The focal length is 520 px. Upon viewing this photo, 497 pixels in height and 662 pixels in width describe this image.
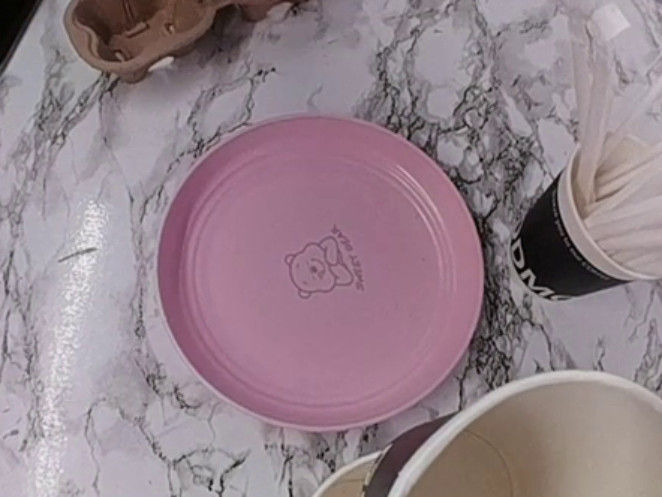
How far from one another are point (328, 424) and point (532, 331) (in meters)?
0.156

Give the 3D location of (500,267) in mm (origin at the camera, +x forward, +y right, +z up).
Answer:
(343, 117, -12)

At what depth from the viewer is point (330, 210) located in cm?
33.6

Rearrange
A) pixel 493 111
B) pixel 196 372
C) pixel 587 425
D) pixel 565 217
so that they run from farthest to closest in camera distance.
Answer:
pixel 493 111
pixel 196 372
pixel 565 217
pixel 587 425

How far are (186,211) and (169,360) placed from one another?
0.299 feet

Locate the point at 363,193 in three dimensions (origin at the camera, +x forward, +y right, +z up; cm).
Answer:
(34.1, 2.1, 3.6)

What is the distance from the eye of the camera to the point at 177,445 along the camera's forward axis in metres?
0.283

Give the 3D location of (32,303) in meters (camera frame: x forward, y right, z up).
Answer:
(0.299, -0.196, -0.033)

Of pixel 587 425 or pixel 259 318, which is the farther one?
pixel 259 318

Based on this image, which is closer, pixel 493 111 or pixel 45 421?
pixel 45 421

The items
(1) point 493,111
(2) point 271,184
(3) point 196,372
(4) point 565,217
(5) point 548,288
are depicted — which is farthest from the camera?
(1) point 493,111

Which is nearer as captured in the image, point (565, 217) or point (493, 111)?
point (565, 217)

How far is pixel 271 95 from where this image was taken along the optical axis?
368mm

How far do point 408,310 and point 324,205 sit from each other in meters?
0.087

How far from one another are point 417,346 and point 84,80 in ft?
1.030

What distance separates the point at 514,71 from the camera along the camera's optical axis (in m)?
0.407

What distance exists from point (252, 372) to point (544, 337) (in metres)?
0.196

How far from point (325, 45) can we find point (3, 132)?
10.25 inches

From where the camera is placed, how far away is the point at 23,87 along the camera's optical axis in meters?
0.350

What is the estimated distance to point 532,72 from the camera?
1.342 feet

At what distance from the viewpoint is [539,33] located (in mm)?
428

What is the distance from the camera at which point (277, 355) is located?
0.302 meters

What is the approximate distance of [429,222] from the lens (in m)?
0.335
